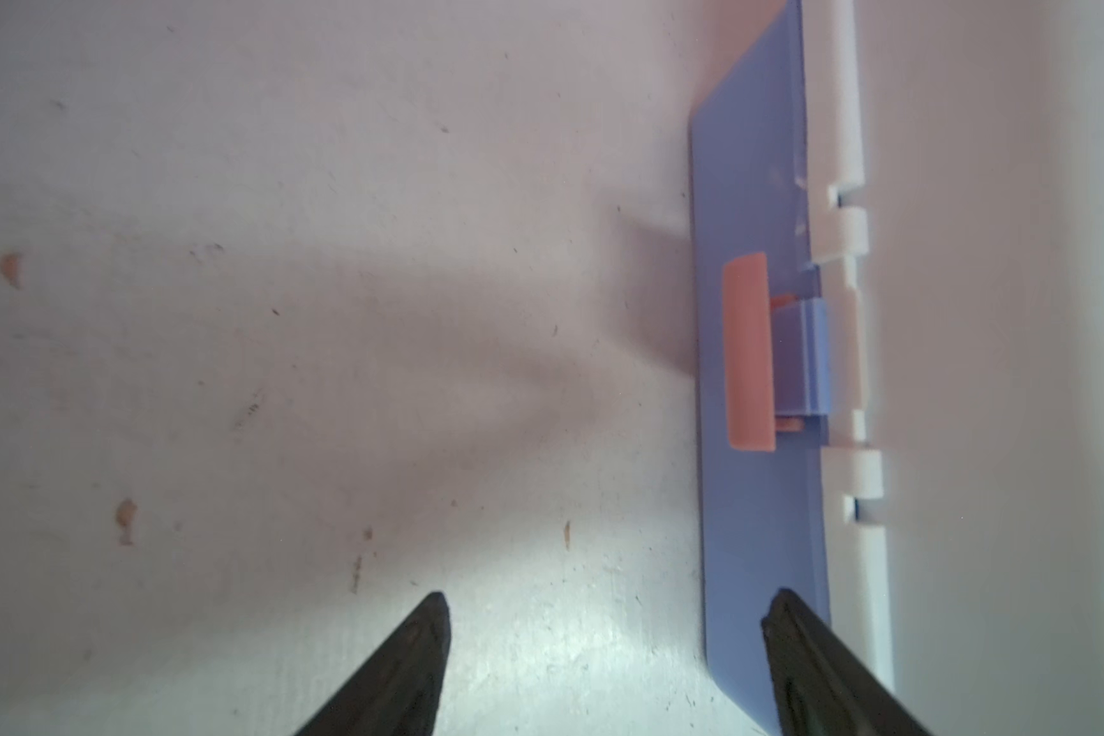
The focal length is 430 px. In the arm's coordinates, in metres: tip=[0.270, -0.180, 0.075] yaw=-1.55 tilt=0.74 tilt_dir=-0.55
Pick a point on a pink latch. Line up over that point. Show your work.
Pink latch: pixel (749, 352)
Where the gripper would land: (520, 553)
Gap right in the image ≈ 0.042 m
Gap up in the image ≈ 0.060 m
Image right, in the arm's axes = (cos(yaw), sin(yaw)) = (cos(-1.55), sin(-1.55)) = (0.021, -1.000)
Image up, in the arm's axes = (-sin(yaw), cos(yaw)) = (1.000, 0.021)
Move = gap right · image right + gap up · image up = 0.042 · (0.021, -1.000) + 0.060 · (1.000, 0.021) = (0.061, -0.041) m
Goal = tip + move = (0.270, -0.180) + (0.061, -0.041) = (0.331, -0.221) m
Length of the move = √(0.061² + (-0.041)²) = 0.073 m
Lined up to begin with (within 0.02 m)? 0.073 ≥ 0.02, so no
